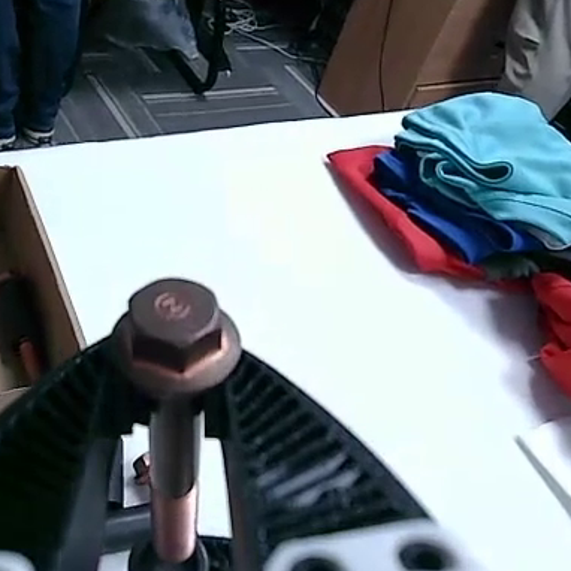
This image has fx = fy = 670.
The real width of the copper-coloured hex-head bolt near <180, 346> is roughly 19 millimetres.
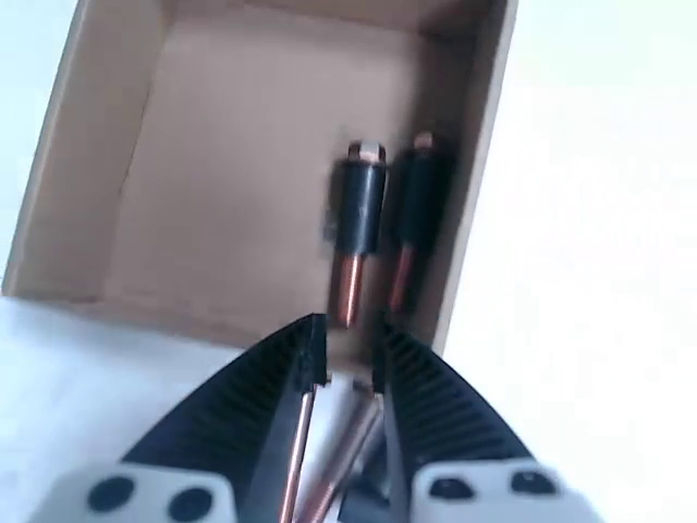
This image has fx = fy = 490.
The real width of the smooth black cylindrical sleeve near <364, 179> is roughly 16 millimetres.
